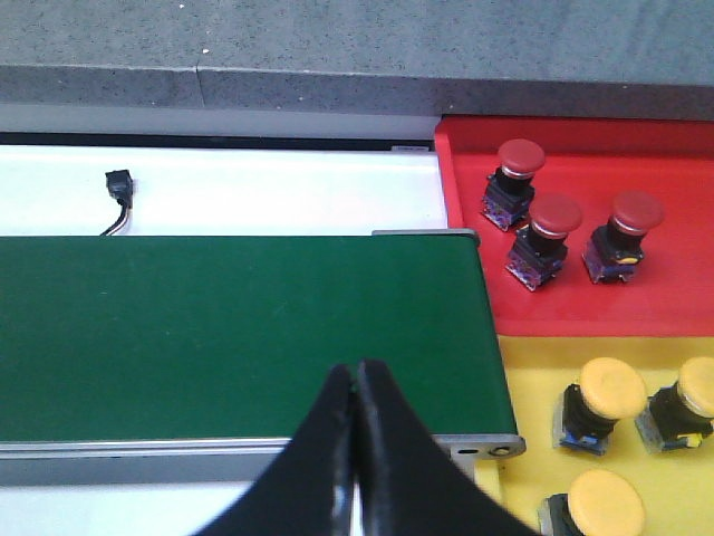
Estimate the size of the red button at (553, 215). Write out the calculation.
Actual span: about 3.6 cm
Edges: (530, 215), (581, 215)
Apparent span = 581 - 530 = 51 px
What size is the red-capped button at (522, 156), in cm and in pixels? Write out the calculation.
Actual span: about 3.6 cm
Edges: (499, 156), (544, 156)
Apparent span = 544 - 499 = 45 px
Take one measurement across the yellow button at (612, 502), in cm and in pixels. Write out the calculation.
Actual span: about 3.6 cm
Edges: (568, 502), (642, 502)
Apparent span = 642 - 568 = 74 px
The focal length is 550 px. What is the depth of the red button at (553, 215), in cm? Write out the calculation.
Distance from the camera = focal length * actual span / apparent span = 550 * 3.6 / 51 = 38.8 cm
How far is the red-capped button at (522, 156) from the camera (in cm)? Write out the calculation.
Distance from the camera = focal length * actual span / apparent span = 550 * 3.6 / 45 = 44.0 cm
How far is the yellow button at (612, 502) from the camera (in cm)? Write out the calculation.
Distance from the camera = focal length * actual span / apparent span = 550 * 3.6 / 74 = 26.8 cm
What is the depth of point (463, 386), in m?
0.327
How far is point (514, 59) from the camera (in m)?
0.502
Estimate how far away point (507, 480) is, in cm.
35.9
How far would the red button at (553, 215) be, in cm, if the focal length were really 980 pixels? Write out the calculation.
Distance from the camera = focal length * actual span / apparent span = 980 * 3.6 / 51 = 69.2 cm
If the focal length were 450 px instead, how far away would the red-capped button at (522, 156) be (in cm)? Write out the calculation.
Distance from the camera = focal length * actual span / apparent span = 450 * 3.6 / 45 = 36.0 cm
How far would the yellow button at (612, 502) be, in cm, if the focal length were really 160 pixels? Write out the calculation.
Distance from the camera = focal length * actual span / apparent span = 160 * 3.6 / 74 = 7.8 cm
